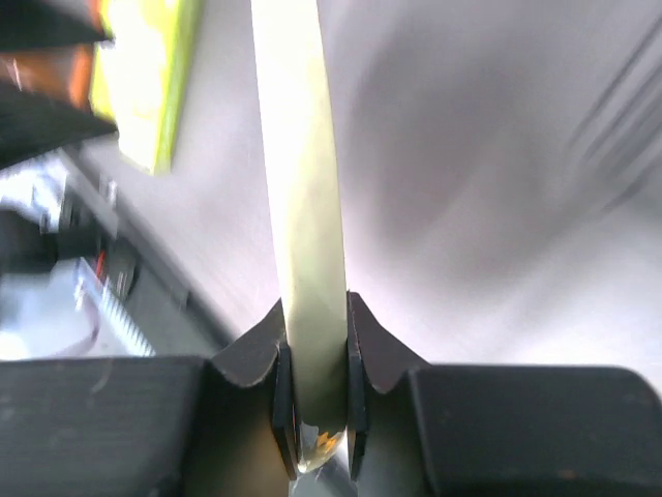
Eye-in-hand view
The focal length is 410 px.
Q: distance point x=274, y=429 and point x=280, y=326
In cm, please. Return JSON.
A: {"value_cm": 4.0}
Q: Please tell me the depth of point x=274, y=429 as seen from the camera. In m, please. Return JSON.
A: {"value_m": 0.064}
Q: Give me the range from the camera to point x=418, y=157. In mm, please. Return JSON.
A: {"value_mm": 301}
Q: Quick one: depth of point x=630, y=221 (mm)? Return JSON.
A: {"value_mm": 235}
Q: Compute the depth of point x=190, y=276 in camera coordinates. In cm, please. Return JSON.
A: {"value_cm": 47.0}
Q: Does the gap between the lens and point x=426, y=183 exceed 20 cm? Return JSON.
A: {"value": true}
